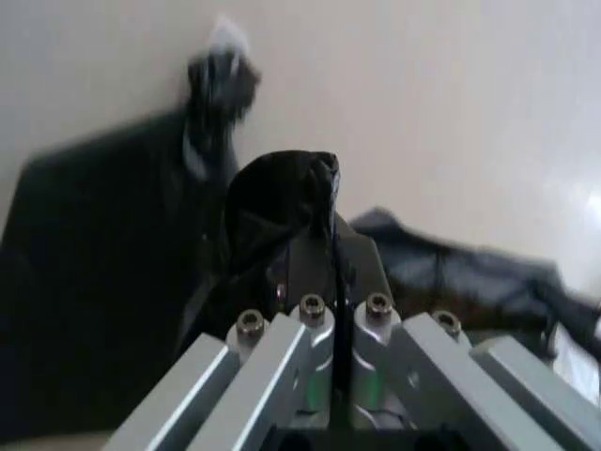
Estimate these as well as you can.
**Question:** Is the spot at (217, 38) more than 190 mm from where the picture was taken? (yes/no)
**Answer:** yes

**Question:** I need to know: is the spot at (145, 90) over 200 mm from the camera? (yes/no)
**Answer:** yes

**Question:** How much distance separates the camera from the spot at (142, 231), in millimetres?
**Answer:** 380 mm

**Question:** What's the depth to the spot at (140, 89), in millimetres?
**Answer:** 351 mm

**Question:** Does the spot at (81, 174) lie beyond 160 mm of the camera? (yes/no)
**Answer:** yes

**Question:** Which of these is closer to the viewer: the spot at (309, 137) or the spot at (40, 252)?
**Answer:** the spot at (40, 252)

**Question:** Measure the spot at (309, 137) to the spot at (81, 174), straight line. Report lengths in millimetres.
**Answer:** 325 mm

